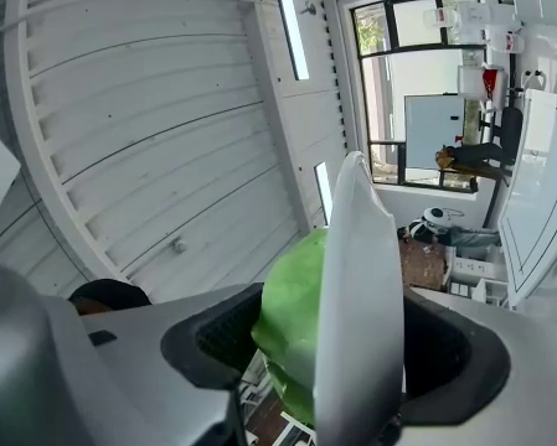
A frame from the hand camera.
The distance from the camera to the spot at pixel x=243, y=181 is 188.4 cm.
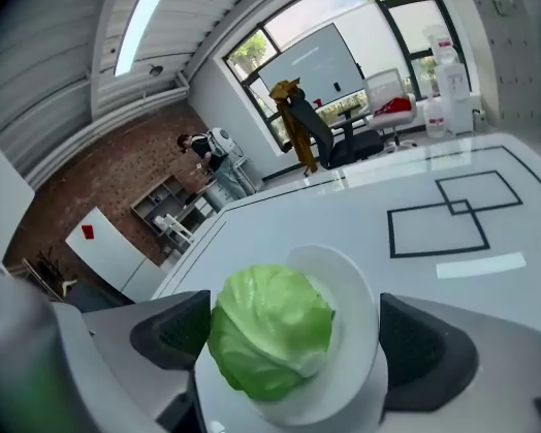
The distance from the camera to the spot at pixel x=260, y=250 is 25.0 cm.
